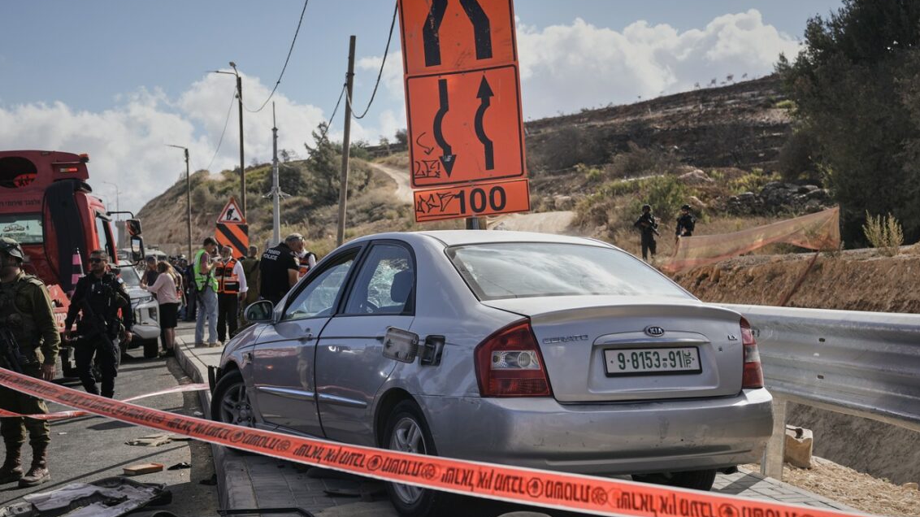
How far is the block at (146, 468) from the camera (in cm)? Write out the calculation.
Edges: (123, 471), (164, 466)
Actual size: about 31.6 cm
Size in pixels = sqrt((164 - 123)^2 + (471 - 466)^2) = 41 px
Focal length: about 1240 px
Depth = focal length * actual size / size in pixels = 1240 * 31.6 / 41 = 955.7 cm
